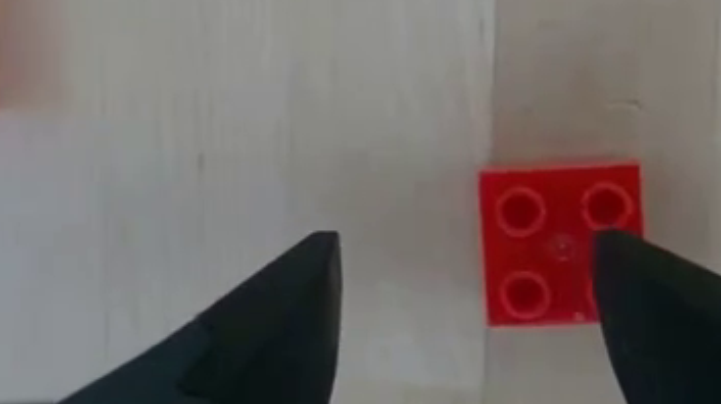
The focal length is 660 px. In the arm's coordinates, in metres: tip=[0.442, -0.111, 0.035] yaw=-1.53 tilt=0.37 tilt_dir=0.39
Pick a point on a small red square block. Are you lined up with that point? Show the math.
Small red square block: pixel (546, 205)
Going straight down, the gripper lands at: (476, 248)
Gap right in the image ≈ 0.013 m
Gap up in the image ≈ 0.008 m
Image right, in the arm's axes = (cos(yaw), sin(yaw)) = (cos(-1.53), sin(-1.53)) = (0.041, -0.999)
Image up, in the arm's axes = (-sin(yaw), cos(yaw)) = (0.999, 0.041)
Move = gap right × image right + gap up × image up = 0.013 × (0.041, -0.999) + 0.008 × (0.999, 0.041) = (0.009, -0.013) m
Target = tip + move = (0.442, -0.111) + (0.009, -0.013) = (0.451, -0.124) m
Distance to move = √(0.009² + (-0.013)²) = 0.016 m
Lined up (within 0.02 m)? 0.016 < 0.02, so yes
